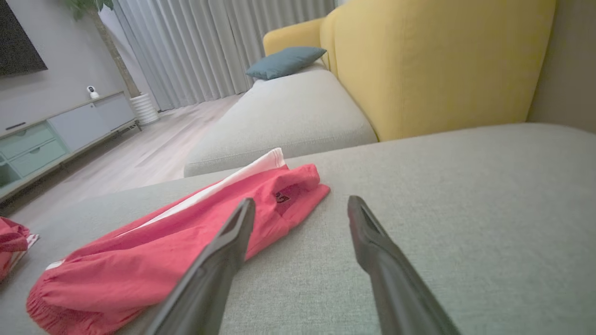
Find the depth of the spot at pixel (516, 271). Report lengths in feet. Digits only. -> 0.6
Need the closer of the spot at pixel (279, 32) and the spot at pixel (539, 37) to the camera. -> spot at pixel (539, 37)
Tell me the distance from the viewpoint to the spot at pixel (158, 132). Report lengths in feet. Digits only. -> 8.5
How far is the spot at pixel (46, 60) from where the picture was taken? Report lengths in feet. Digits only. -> 7.1
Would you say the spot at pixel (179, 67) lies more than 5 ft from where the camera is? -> Yes.
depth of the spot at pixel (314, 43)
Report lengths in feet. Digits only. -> 8.0
